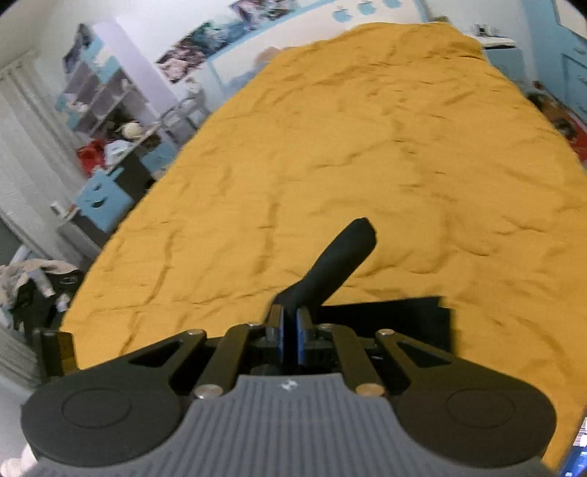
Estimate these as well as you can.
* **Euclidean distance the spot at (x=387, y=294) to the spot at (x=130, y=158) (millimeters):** 2368
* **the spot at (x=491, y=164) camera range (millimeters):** 371
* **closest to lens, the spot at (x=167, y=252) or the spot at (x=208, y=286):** spot at (x=208, y=286)
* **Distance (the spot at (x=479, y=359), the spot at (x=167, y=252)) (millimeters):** 720
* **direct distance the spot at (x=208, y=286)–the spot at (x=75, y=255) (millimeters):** 2390
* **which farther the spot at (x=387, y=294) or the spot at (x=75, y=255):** spot at (x=75, y=255)
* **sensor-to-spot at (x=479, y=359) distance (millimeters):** 217
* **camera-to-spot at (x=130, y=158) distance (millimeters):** 1981
